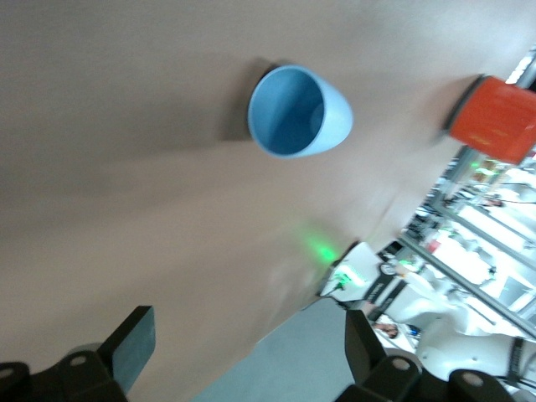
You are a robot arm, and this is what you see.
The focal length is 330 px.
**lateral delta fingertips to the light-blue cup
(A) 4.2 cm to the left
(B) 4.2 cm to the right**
B

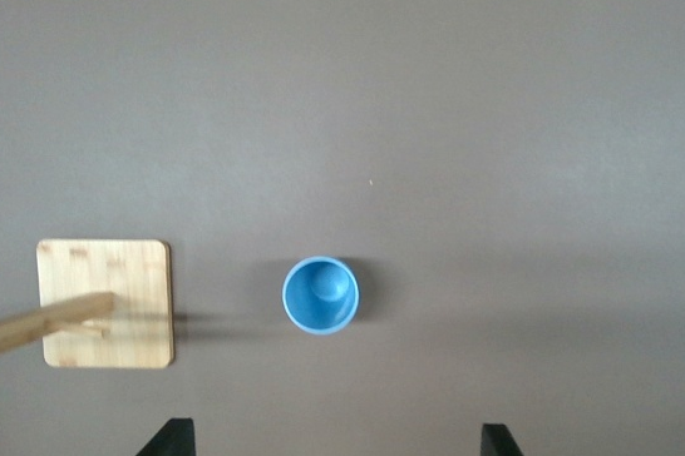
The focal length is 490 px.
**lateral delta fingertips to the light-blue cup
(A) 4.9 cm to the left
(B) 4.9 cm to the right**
A

